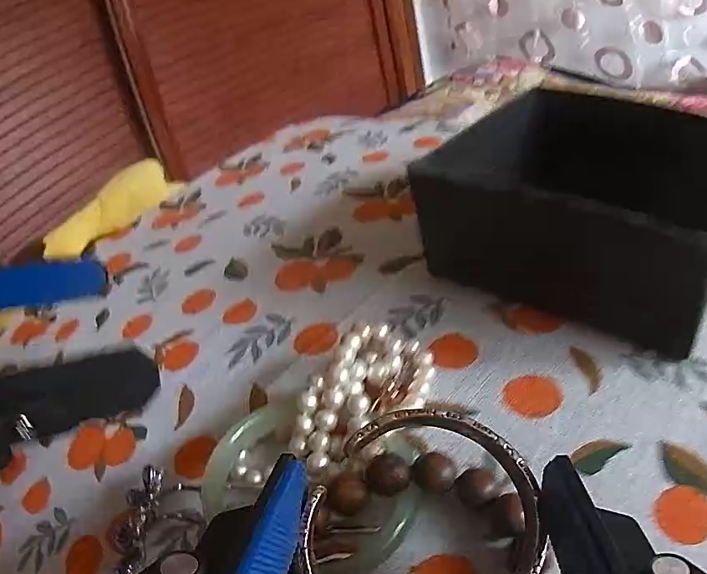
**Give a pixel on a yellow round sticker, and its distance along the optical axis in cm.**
Not visible.

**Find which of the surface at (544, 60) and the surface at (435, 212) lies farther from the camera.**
surface at (544, 60)

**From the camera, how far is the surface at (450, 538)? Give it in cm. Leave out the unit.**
14.0

